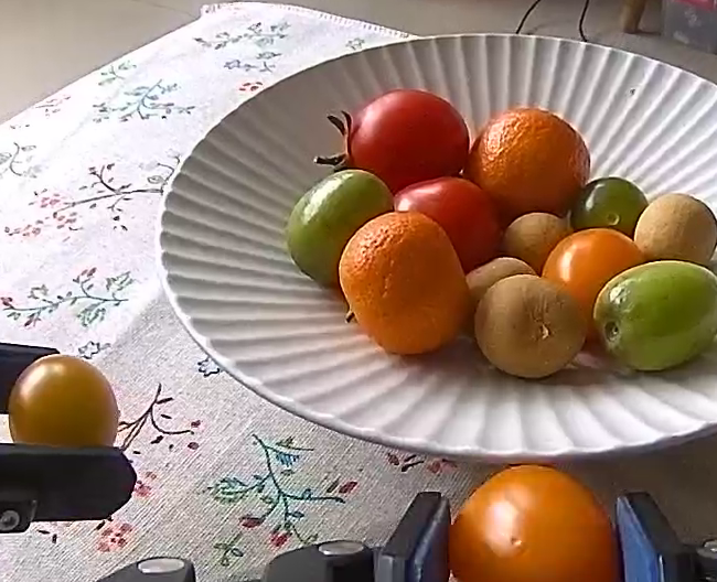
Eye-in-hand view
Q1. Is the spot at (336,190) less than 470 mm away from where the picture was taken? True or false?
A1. True

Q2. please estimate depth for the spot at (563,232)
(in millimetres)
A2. ~235 mm

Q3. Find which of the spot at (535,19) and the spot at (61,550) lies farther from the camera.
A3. The spot at (535,19)

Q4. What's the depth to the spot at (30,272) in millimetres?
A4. ~287 mm

